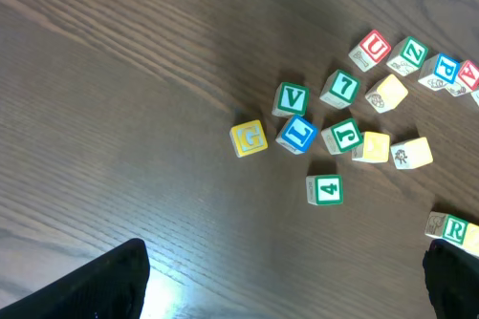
- grip width for the blue-lettered cube located at 295,138: 3 centimeters.
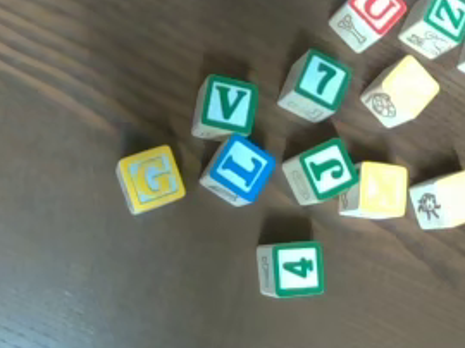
- grip width for the yellow cube located at 147,171: 3 centimeters.
